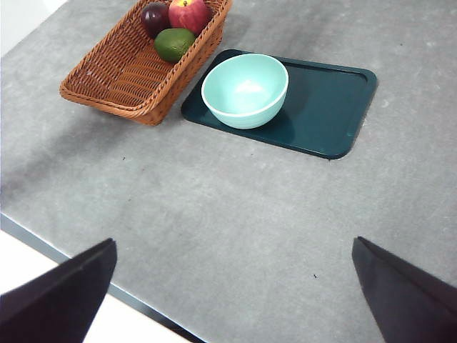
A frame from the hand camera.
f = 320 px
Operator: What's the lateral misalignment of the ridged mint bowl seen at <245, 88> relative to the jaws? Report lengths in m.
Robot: My estimate is 0.017 m right.
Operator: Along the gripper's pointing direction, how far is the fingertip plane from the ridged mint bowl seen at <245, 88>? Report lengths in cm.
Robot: It's 39.8 cm.
